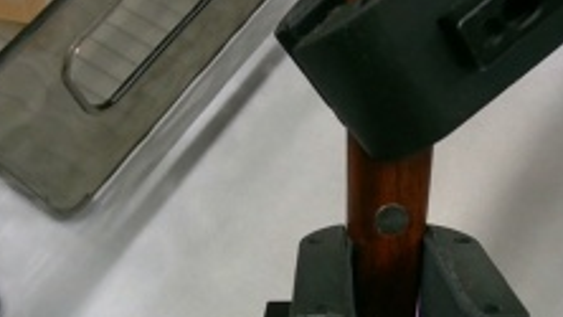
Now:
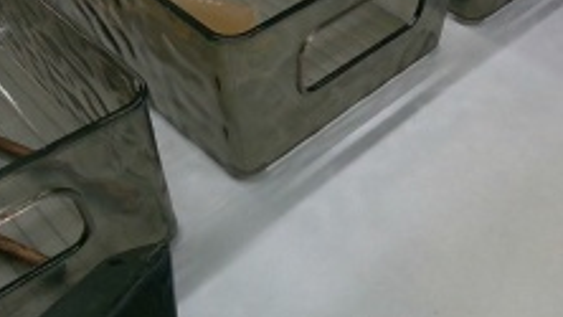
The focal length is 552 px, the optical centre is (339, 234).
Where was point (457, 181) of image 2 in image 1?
[321, 167]
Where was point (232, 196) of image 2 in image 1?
[58, 243]
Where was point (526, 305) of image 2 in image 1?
hidden
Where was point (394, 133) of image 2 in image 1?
[241, 115]
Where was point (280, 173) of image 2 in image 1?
[110, 200]
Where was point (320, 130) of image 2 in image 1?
[152, 130]
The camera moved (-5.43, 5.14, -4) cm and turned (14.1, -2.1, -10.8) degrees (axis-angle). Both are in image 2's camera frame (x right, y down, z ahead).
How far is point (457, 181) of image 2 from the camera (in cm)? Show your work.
Same point in image 1: (321, 167)
Lens distortion: small
Corrected for the turn = (321, 167) rotated by (-14.1, 2.1, 10.8) degrees = (341, 302)
Disparity in y = 302 - 181 = 121 px
Pixels from centre = 302 - 234 = 68 px
Depth = (focal length · move down - pixels from centre · move ahead) / disparity = (552 · 5.14 - 68 · (-4)) / 121 = (2837.28 - (-272)) / 121 = 3109.28 / 121 = 25.7 cm
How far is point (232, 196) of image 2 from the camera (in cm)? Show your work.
Same point in image 1: (58, 243)
Lens distortion: small
Corrected for the turn = (58, 243) rotated by (-14.1, 2.1, 10.8) degrees = (67, 328)
Disparity in x = 67 - 232 = -165 px
Pixels from centre = 67 - 339 = -272 px
Depth = (focal length · move right - pixels from centre · move ahead) / disparity = (552 · (-5.43) - (-272) · (-4)) / (-165) = (-2997.36 - 1088) / (-165) = -4085.36 / (-165) = 24.8 cm
